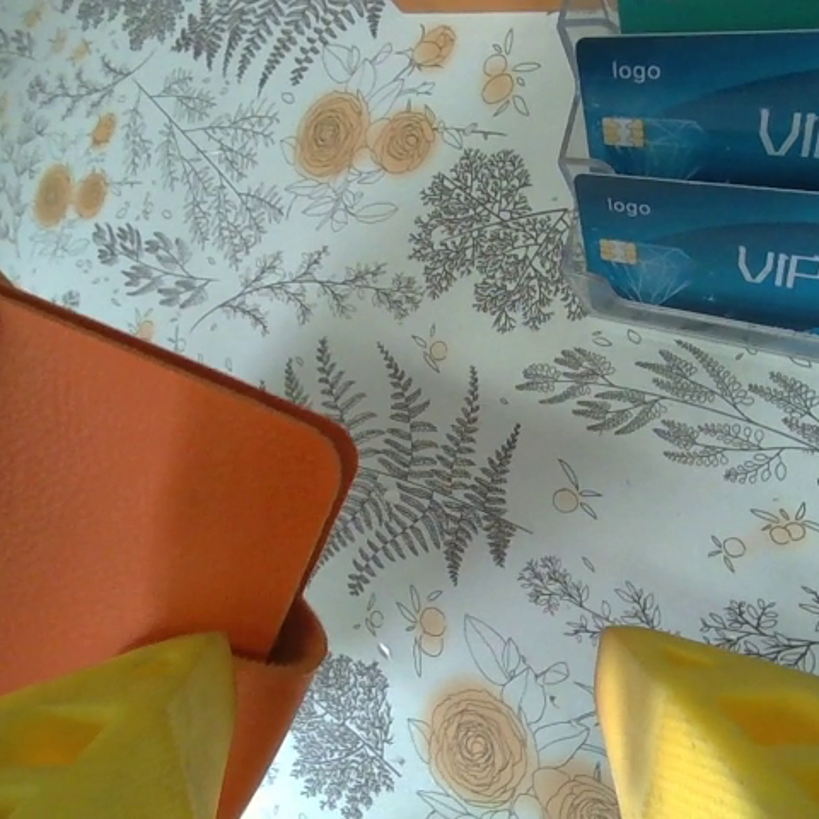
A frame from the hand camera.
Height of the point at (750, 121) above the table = 5.4 cm
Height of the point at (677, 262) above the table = 2.6 cm
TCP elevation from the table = 13.5 cm
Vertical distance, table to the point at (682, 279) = 2.1 cm
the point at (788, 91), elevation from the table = 6.1 cm
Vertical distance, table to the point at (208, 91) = 0.0 cm
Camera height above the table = 21.9 cm
